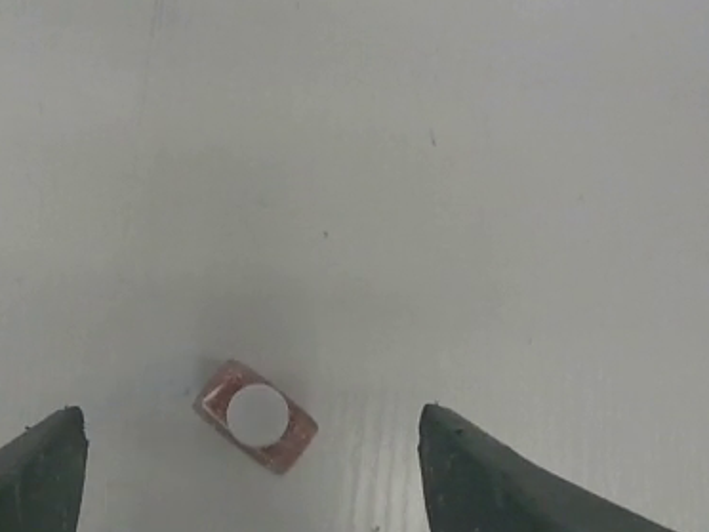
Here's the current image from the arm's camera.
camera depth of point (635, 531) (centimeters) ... 8.8
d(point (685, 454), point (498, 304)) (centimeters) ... 8.4
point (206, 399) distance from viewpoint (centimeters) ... 24.4
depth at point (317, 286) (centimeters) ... 26.8
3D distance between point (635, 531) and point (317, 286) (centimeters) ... 18.7
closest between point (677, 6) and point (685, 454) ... point (685, 454)
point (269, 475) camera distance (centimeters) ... 24.9
